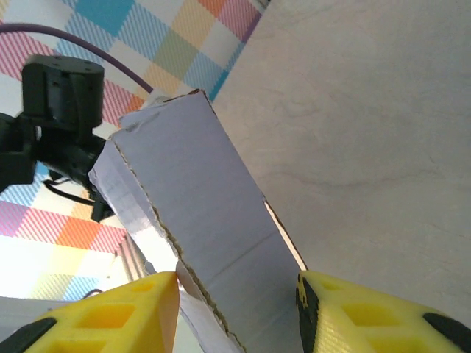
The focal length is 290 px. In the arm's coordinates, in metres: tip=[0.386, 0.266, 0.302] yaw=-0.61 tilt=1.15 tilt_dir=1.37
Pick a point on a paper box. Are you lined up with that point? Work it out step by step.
Paper box: pixel (171, 173)
Going straight down, the gripper lands at: (236, 286)
Error right in the image ~ 0.003 m
Error up in the image ~ 0.028 m
Image right, in the arm's axes = (cos(yaw), sin(yaw)) = (cos(-0.61), sin(-0.61)) = (0.820, -0.573)
Image up, in the arm's axes = (-sin(yaw), cos(yaw)) = (0.573, 0.820)
Move = error right * image right + error up * image up = 0.003 * (0.820, -0.573) + 0.028 * (0.573, 0.820) = (0.019, 0.021) m
New position = tip + move = (0.386, 0.266) + (0.019, 0.021) = (0.405, 0.287) m
Distance to move = sqrt(0.019**2 + 0.021**2) = 0.028 m
Lined up (within 0.02 m)? 0.028 >= 0.02, so no
